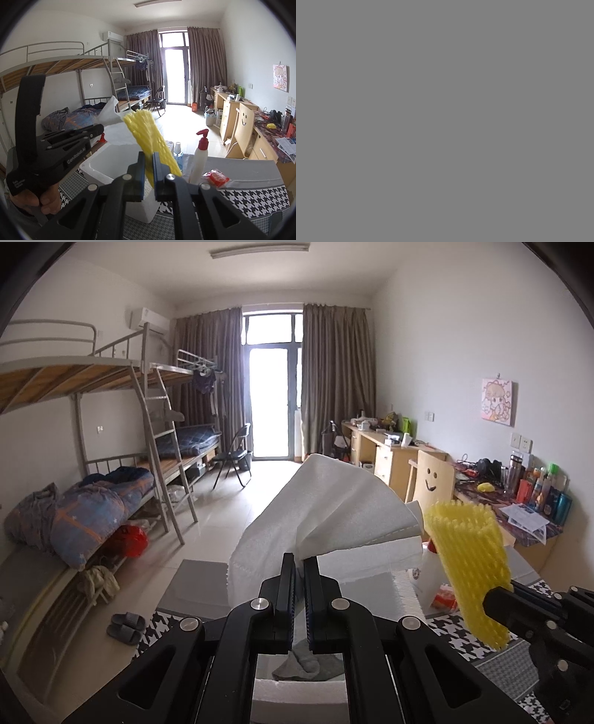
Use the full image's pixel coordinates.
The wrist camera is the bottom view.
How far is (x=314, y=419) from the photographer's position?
345.1 cm

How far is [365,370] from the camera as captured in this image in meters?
3.144

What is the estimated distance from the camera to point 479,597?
0.310ft

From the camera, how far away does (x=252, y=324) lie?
9.602 feet

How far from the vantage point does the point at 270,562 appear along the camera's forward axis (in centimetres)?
12.6

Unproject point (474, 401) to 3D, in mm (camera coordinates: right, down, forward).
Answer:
(1308, -737, 1207)

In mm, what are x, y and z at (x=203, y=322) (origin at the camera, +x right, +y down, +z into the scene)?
(-1588, -2964, 2683)

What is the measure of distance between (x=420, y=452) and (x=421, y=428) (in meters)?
1.182

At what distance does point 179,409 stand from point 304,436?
2.193 metres

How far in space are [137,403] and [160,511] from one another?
1.898 m

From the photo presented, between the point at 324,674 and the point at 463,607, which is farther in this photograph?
the point at 324,674

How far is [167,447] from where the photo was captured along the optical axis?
2.623m

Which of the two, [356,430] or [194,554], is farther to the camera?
[356,430]

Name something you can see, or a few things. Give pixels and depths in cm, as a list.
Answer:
- grey cloth (308, 668): 21.2 cm
- white tissue (334, 513): 11.5 cm

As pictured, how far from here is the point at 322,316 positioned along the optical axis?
2760 millimetres

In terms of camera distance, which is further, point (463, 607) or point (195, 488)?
point (195, 488)

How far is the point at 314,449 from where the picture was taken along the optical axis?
357.9 cm

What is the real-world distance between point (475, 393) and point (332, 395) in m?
2.445
